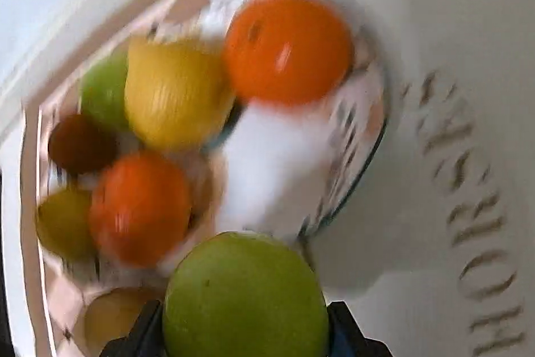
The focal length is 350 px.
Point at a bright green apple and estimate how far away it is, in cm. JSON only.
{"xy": [245, 305], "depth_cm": 9.1}
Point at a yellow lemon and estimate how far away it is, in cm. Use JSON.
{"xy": [178, 97], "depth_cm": 16.2}
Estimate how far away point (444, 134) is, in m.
0.149
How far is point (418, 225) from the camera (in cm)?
15.3
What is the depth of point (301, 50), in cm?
13.5
